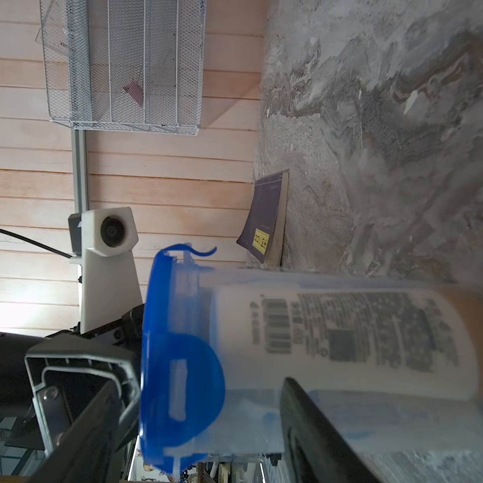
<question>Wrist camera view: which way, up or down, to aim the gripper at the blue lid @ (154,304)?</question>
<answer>up</answer>
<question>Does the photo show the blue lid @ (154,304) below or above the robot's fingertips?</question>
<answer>above</answer>
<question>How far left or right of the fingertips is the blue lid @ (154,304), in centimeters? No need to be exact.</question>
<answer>2 cm left</answer>
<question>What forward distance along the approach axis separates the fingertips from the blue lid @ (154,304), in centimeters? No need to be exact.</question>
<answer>2 cm</answer>
